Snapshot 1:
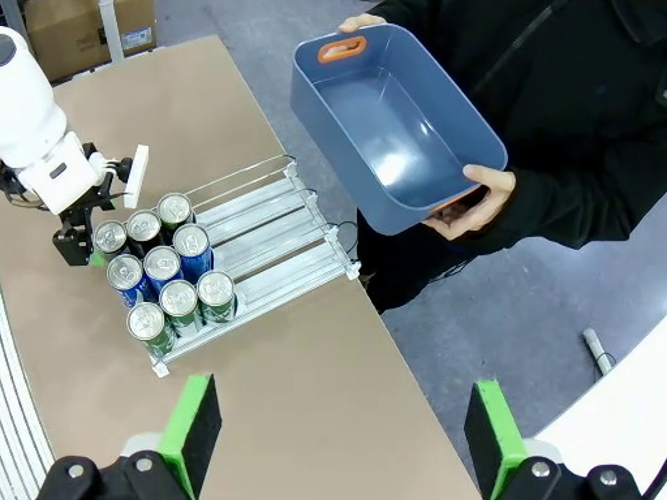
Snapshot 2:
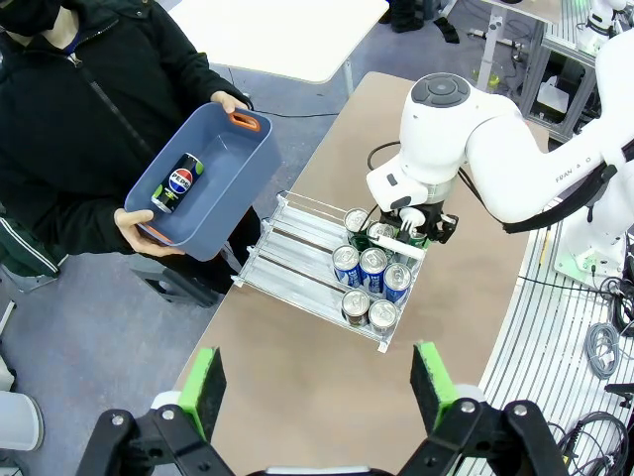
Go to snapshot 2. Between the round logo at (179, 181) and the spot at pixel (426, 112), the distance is 470 millimeters.
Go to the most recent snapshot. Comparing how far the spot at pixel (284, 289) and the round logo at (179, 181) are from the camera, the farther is the spot at pixel (284, 289).
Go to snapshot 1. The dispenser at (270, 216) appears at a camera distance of 830 millimeters.
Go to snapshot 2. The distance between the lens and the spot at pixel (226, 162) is 707 millimeters.
